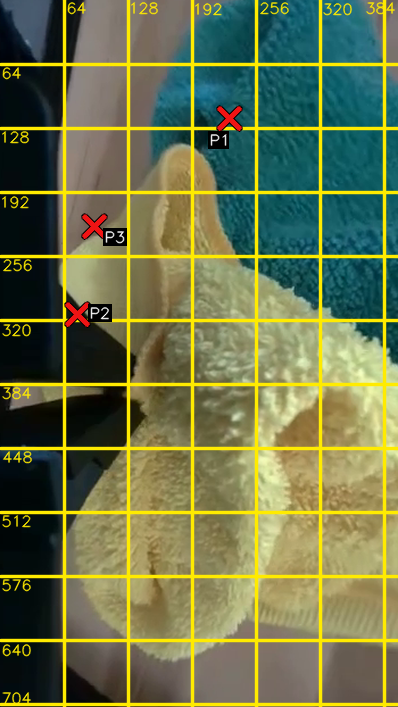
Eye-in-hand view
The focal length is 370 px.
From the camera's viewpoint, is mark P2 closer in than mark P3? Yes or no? Yes.
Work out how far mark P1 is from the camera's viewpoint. 0.124 meters.
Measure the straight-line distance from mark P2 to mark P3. 0.126 meters.
